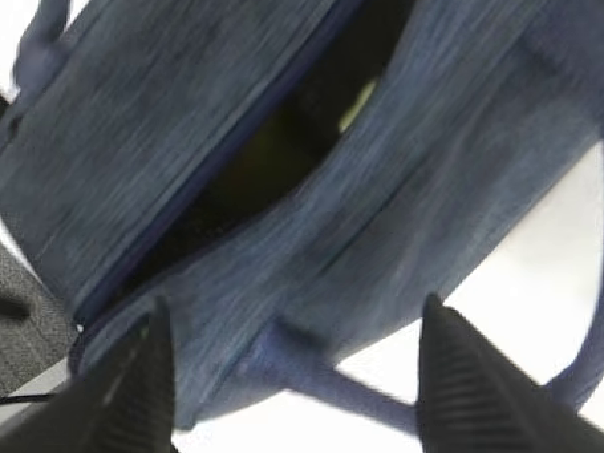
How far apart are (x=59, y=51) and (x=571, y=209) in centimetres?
23.5

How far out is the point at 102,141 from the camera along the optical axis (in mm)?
181

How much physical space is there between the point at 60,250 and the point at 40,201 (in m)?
0.016

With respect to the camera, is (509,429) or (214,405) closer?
(509,429)

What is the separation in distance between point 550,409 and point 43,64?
16.2 cm

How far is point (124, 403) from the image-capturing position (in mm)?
90

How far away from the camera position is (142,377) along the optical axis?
0.323 ft

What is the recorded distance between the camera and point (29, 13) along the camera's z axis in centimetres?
41.7

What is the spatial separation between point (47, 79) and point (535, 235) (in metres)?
0.229

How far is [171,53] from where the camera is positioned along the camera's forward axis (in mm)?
172

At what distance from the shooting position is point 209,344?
6.92 inches

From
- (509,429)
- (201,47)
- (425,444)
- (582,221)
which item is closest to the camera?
(509,429)

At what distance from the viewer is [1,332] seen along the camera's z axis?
52.10 inches

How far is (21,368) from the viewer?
1.306m

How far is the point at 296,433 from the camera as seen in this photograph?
35.2cm

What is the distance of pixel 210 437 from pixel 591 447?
12.55 inches

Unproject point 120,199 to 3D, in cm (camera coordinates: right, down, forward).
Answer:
(-5.0, -0.7, 18.1)

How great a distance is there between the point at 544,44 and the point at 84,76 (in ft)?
0.404

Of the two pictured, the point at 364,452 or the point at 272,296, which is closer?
the point at 272,296

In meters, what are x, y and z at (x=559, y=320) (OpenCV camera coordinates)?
(0.121, 0.044, 0.309)

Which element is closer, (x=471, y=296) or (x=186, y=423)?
(x=186, y=423)

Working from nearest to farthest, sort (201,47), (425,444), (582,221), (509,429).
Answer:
(509,429)
(425,444)
(201,47)
(582,221)

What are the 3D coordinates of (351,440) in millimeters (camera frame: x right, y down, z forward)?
(25, 111, 342)
